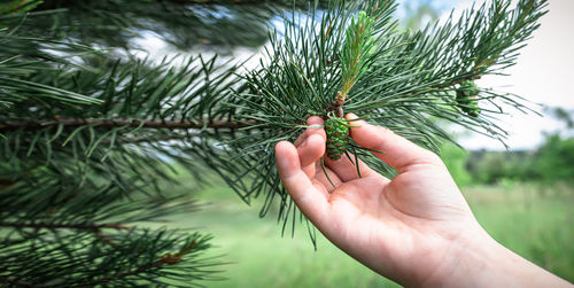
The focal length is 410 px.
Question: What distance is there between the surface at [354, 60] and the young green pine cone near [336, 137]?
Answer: About 0.052 m

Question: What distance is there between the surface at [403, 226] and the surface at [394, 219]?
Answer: About 0.011 m

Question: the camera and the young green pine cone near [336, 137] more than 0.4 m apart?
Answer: No

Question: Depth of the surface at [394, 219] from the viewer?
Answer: About 0.338 m

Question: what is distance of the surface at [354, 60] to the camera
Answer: About 0.258 m

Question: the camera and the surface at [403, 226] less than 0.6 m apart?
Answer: Yes

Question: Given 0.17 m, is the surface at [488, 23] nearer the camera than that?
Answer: No

